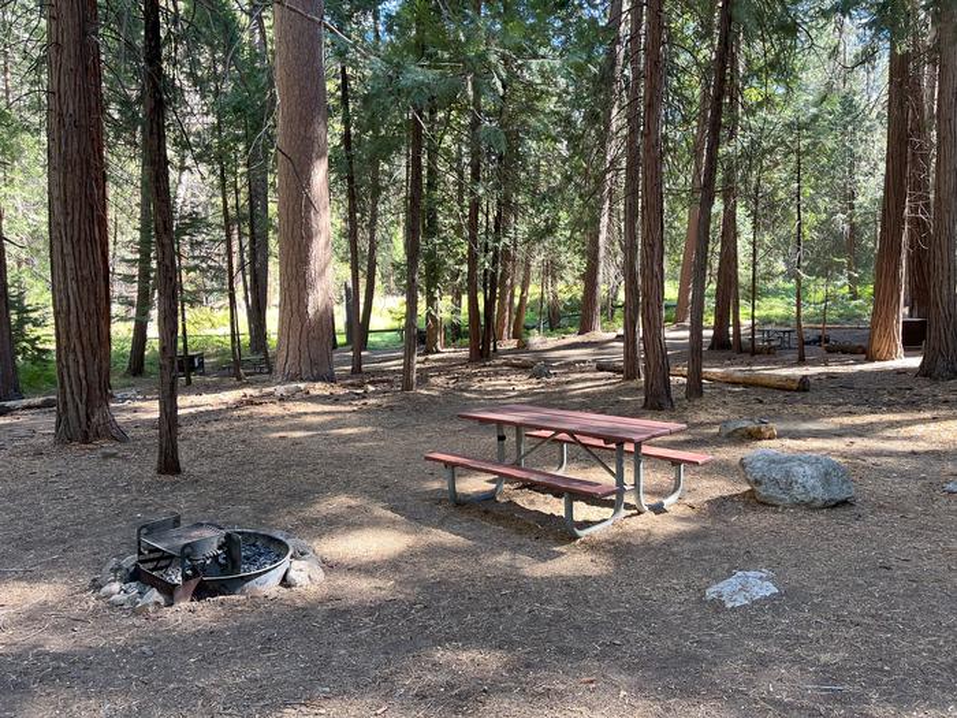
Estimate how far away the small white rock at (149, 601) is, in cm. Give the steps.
Edges: (137, 613), (160, 593)
Physical size ~ 17.0 cm
Size in the image = sqrt((160 - 137)**2 + (613 - 593)**2) = 30 px
Focal length ~ 720 px
Depth = focal length * physical size / size in the image = 720 * 17.0 / 30 = 408.0 cm
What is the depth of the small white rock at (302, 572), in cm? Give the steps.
Edges: (284, 576), (325, 576)
Physical size ~ 25.2 cm
Size in the image = 325 - 284 = 41 px
Depth = focal length * physical size / size in the image = 720 * 25.2 / 41 = 442.5 cm
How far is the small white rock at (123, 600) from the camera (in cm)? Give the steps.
Edges: (108, 601), (138, 600)
Physical size ~ 16.8 cm
Size in the image = sqrt((138 - 108)**2 + (601 - 600)**2) = 30 px
Depth = focal length * physical size / size in the image = 720 * 16.8 / 30 = 403.2 cm
